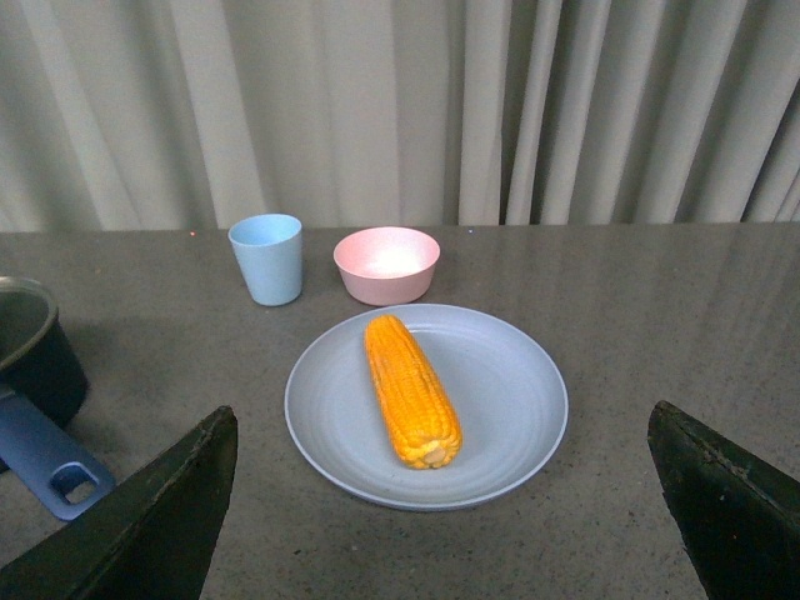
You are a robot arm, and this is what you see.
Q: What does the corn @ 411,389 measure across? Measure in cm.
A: 4.9 cm
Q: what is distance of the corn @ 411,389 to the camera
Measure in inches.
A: 14.7 in
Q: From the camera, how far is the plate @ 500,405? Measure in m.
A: 0.416 m
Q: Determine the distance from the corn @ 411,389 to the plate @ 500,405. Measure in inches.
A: 3.5 in
